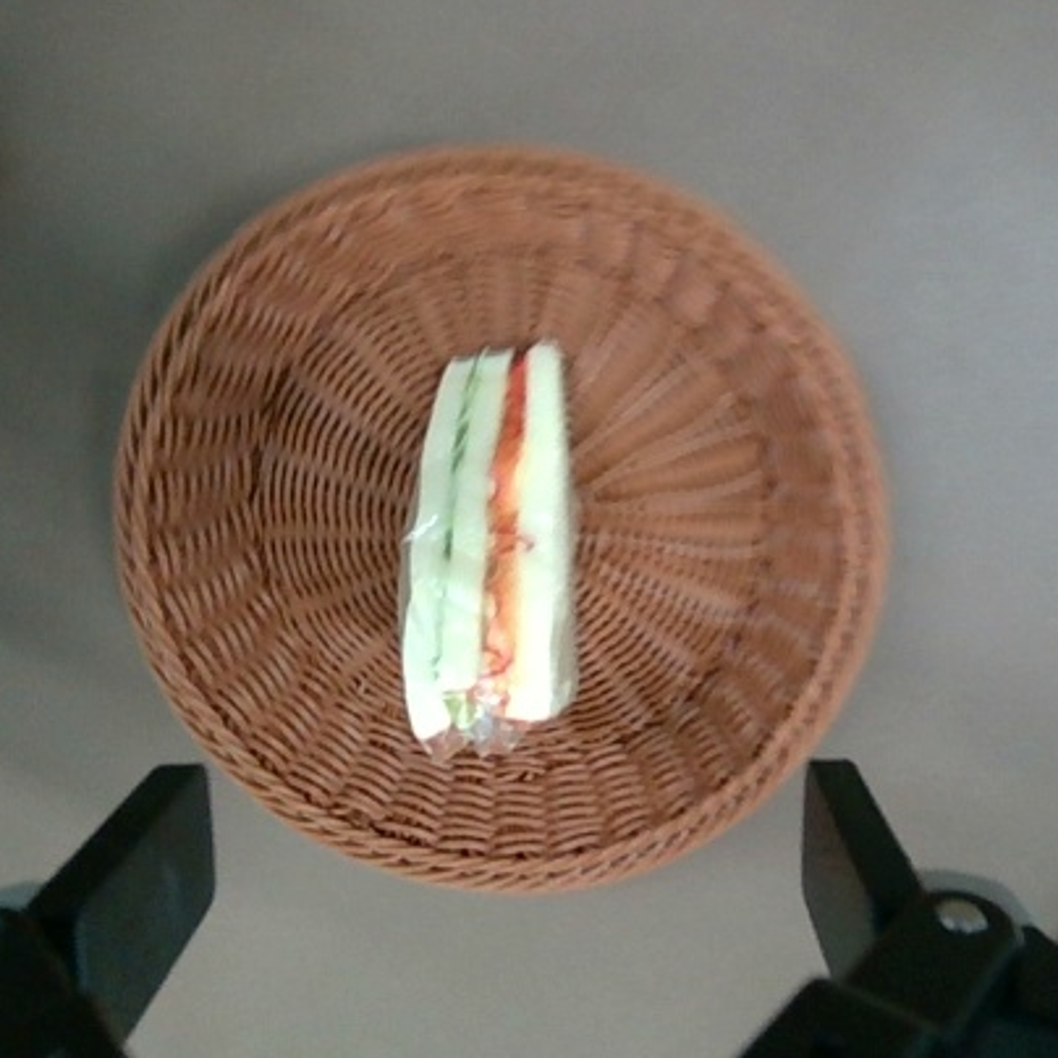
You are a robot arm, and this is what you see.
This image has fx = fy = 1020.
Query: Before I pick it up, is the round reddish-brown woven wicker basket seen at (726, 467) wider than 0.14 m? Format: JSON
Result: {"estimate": true}
